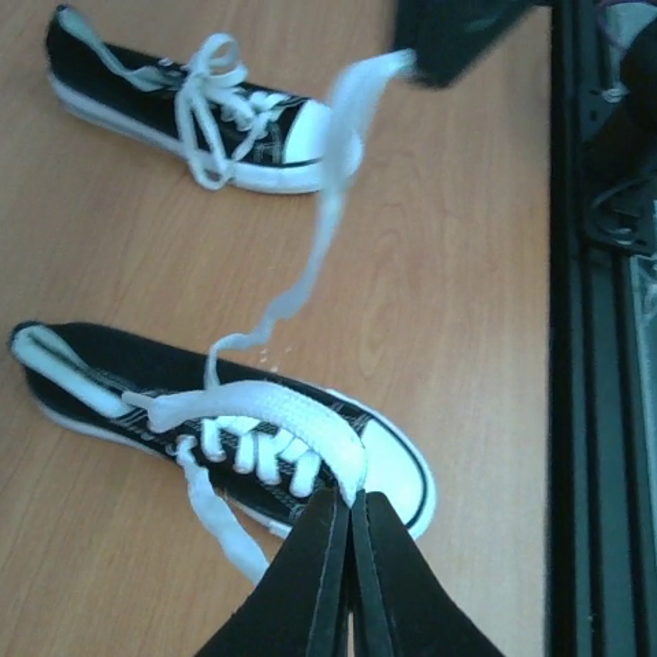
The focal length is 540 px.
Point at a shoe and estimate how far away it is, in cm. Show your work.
Pixel: (247, 136)
Edge pixels: (161, 147), (224, 34)
Span in pixels = √((224 - 161)² + (147 - 34)²) = 129 px
Real span ≈ 9.7 cm
Depth = focal length · real span / span in pixels = 540 · 9.7 / 129 = 40.6 cm
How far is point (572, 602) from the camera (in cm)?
33.1
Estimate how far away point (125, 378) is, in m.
0.31
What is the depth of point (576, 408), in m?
0.39
